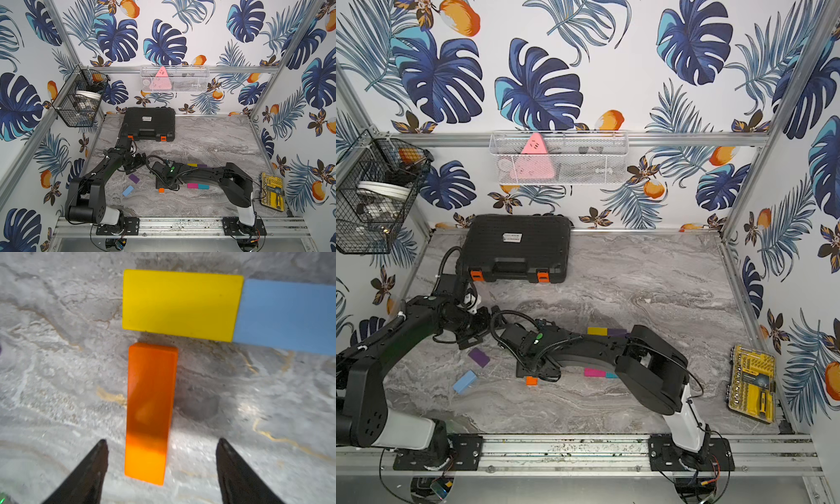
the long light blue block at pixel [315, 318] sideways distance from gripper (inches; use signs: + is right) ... +3
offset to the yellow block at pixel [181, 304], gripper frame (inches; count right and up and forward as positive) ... (+0, +3, +1)
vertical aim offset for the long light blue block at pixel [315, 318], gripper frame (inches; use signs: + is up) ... +3
